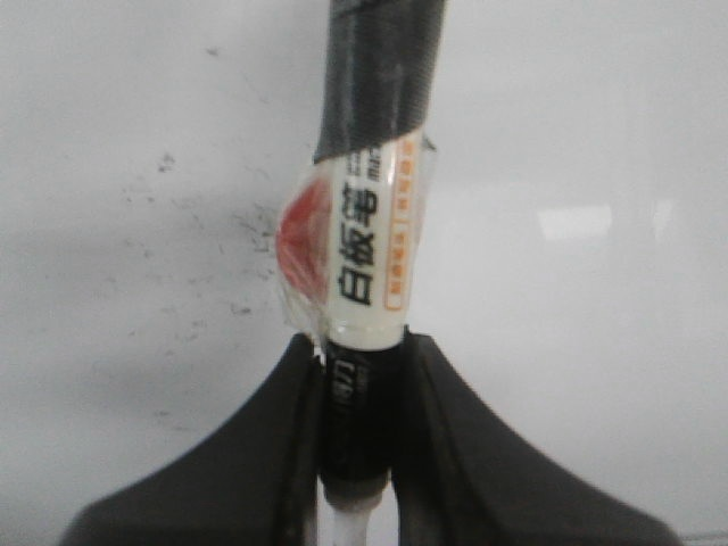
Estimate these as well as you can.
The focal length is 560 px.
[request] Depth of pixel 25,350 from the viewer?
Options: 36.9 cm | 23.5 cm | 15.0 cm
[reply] 23.5 cm
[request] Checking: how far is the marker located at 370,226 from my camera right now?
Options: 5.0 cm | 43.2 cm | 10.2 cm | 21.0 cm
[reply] 10.2 cm
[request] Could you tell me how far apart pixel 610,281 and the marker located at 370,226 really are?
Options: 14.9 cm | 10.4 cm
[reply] 14.9 cm
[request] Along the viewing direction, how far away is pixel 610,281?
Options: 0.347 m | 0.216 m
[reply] 0.216 m
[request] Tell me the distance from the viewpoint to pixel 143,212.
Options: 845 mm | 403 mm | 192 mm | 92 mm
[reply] 192 mm
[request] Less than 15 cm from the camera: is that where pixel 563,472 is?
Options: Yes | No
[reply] Yes
